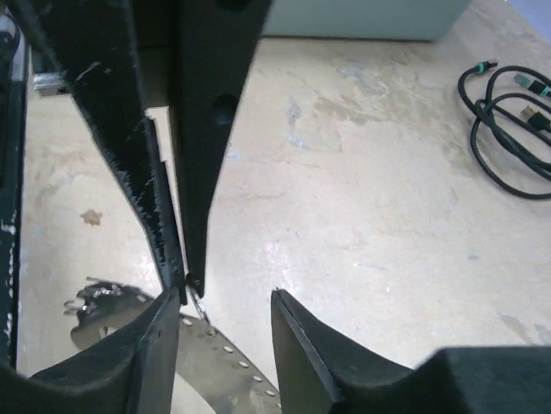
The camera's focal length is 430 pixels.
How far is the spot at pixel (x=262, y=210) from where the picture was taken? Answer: ~0.369 meters
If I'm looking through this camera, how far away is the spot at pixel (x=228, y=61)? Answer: ~0.104 meters
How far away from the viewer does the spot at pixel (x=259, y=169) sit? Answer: ~0.395 meters
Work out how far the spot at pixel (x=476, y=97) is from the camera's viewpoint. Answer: ~0.537 meters
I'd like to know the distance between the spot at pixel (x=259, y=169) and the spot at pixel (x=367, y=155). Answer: ~0.115 meters
